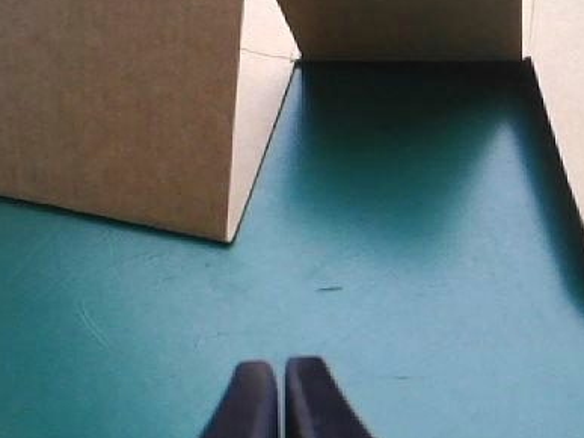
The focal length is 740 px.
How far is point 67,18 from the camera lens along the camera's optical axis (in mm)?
262

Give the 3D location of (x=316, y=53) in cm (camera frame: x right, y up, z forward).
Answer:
(1.1, 7.5, 34.0)

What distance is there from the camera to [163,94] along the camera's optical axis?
0.27 m

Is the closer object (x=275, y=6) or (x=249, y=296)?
(x=249, y=296)

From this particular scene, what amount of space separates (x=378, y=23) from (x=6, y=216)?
17.0 cm

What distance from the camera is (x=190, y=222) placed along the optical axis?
28.6 cm

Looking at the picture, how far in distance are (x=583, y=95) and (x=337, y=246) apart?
0.13 metres

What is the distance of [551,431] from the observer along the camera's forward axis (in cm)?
24.4

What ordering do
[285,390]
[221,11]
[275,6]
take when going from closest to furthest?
[285,390], [221,11], [275,6]

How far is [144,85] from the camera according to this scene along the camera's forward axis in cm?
26.6

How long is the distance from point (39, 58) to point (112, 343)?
0.11 metres

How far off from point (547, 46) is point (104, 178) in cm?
20.6

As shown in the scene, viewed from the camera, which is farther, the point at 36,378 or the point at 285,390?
the point at 36,378

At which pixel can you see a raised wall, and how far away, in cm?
(35, 76), 27.4 cm

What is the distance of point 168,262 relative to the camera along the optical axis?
0.929 feet

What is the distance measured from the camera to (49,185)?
0.29m

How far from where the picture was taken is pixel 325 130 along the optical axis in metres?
0.32

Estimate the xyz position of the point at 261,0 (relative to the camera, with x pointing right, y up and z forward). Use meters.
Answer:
(-0.015, 0.107, 0.367)
